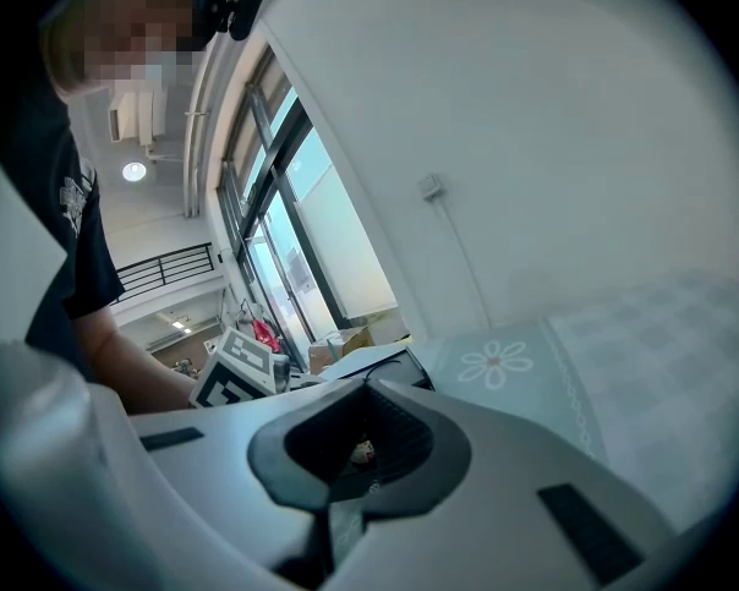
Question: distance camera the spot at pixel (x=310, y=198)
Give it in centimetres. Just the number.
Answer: 154.1

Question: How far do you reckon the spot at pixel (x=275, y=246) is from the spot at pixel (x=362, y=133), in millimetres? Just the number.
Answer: 1881

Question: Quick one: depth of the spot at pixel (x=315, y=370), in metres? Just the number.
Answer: 1.368

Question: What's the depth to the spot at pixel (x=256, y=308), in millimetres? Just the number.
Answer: 2693

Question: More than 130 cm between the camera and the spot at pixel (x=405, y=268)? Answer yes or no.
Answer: No.

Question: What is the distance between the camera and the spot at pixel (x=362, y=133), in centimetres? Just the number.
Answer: 70.9

